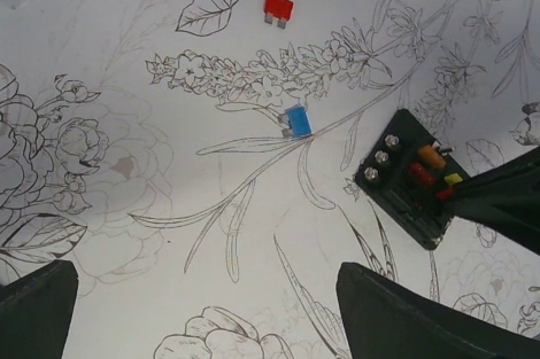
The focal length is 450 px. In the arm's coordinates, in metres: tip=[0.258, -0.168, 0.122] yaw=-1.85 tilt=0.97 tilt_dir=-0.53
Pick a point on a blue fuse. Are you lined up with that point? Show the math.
Blue fuse: at (295, 116)
Where the gripper would land, going straight down: (131, 257)
Gap right in the image ≈ 0.107 m
Gap up in the image ≈ 0.092 m
Image right, in the arm's axes = (cos(yaw), sin(yaw)) = (cos(-1.85), sin(-1.85)) = (-0.276, -0.961)
Image up, in the arm's axes = (-sin(yaw), cos(yaw)) = (0.961, -0.276)
Move = gap right · image right + gap up · image up = 0.107 · (-0.276, -0.961) + 0.092 · (0.961, -0.276) = (0.059, -0.128) m
Goal = tip + move = (0.258, -0.168) + (0.059, -0.128) = (0.317, -0.296) m
Length of the move = √(0.059² + (-0.128)²) = 0.141 m
Lined up (within 0.02 m)? 0.141 ≥ 0.02, so no
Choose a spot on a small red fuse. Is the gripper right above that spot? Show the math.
Small red fuse: at (277, 7)
Where the gripper would land, going straight down: (131, 257)
Gap right in the image ≈ 0.094 m
Gap up in the image ≈ 0.163 m
Image right, in the arm's axes = (cos(yaw), sin(yaw)) = (cos(-1.85), sin(-1.85)) = (-0.276, -0.961)
Image up, in the arm's axes = (-sin(yaw), cos(yaw)) = (0.961, -0.276)
Move = gap right · image right + gap up · image up = 0.094 · (-0.276, -0.961) + 0.163 · (0.961, -0.276) = (0.131, -0.135) m
Goal = tip + move = (0.258, -0.168) + (0.131, -0.135) = (0.389, -0.303) m
Length of the move = √(0.131² + (-0.135)²) = 0.188 m
Lined up (within 0.02 m)? 0.188 ≥ 0.02, so no
